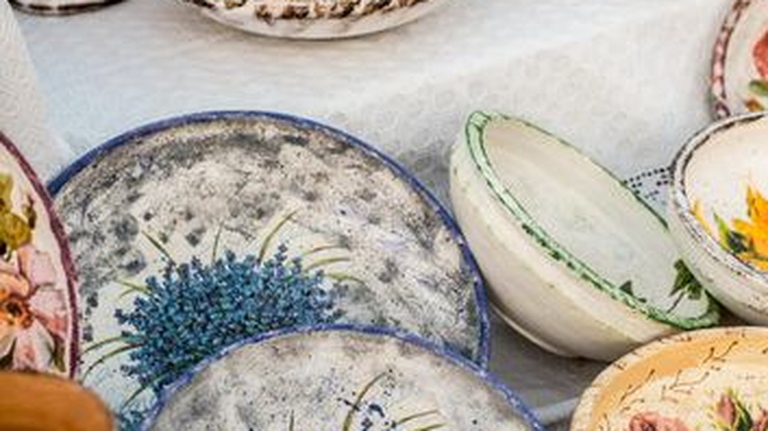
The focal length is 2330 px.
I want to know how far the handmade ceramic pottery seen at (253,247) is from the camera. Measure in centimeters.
about 149.8 cm
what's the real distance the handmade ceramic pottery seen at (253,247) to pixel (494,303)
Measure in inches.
about 6.4 in
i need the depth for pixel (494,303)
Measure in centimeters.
about 153.5 cm
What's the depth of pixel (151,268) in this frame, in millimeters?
about 1468 mm
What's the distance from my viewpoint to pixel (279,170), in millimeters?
about 1510 mm
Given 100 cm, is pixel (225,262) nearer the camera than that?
no
